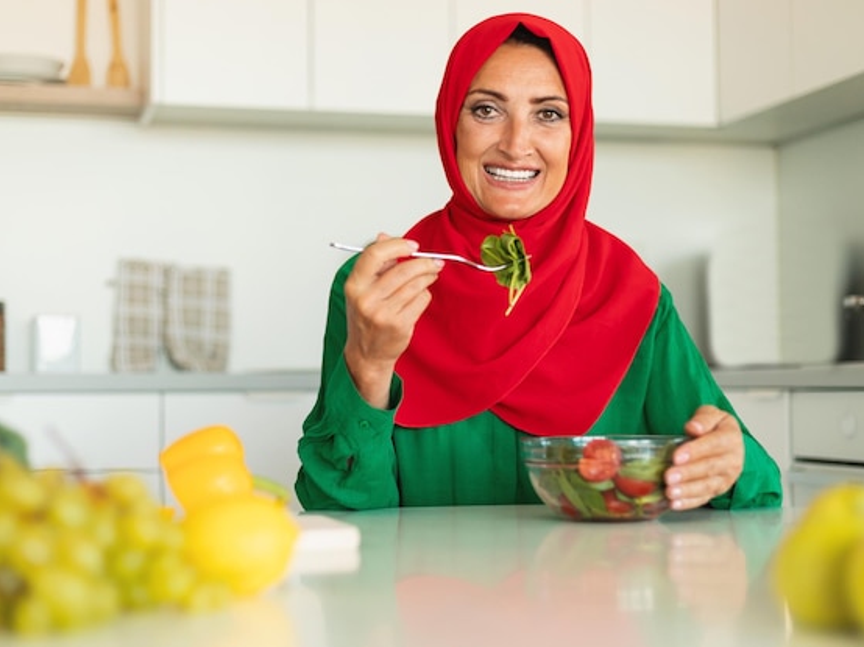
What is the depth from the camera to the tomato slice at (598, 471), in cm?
134.0
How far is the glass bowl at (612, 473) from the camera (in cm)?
136.0
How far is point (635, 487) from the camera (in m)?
1.35
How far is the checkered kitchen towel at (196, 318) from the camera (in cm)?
381.6
